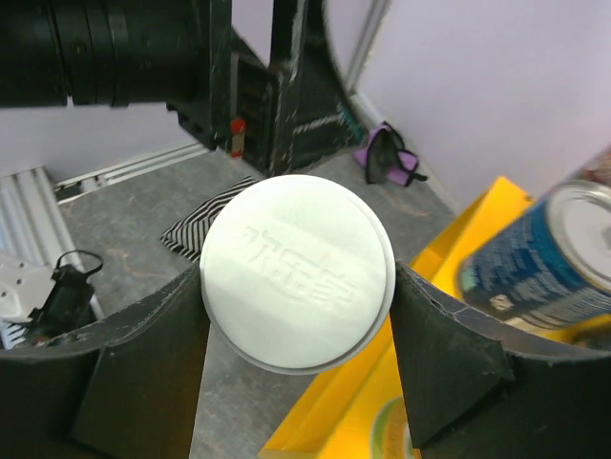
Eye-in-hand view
How far off is the white-lidded tub at x=296, y=273 from whoever took this picture?
=> 12.0 cm
If you stretched a string from the spot at x=83, y=49 straight to the white-lidded tub at x=296, y=273, how long would it be?
=> 12.2 cm
How much extra distance from the camera does the spot at x=134, y=260 have compared with the spot at x=83, y=49?
=> 48.4 cm
How distant is the spot at x=454, y=431 from the spot at x=446, y=49?
=> 78.7 cm
I want to know how far the spot at x=389, y=145 is from the camera.
=> 77.7 cm
